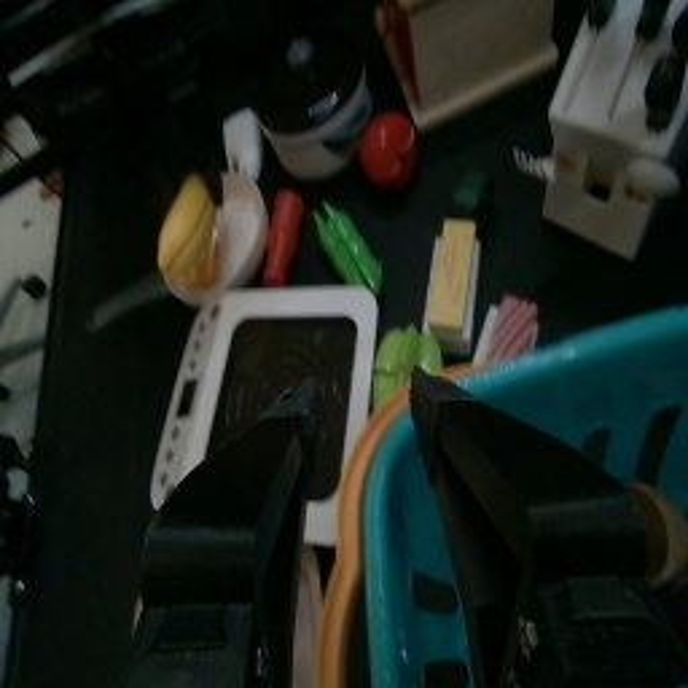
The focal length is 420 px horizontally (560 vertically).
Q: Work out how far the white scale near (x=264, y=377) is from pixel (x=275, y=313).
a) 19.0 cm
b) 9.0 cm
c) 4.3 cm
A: c)
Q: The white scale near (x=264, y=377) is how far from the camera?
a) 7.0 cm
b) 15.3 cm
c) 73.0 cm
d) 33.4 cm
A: d)
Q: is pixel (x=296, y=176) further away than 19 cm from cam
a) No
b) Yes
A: b)
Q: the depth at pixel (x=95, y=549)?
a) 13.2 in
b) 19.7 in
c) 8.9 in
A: a)
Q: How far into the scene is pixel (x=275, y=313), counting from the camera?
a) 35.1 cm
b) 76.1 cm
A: a)
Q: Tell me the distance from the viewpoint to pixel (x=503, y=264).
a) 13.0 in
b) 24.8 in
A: a)
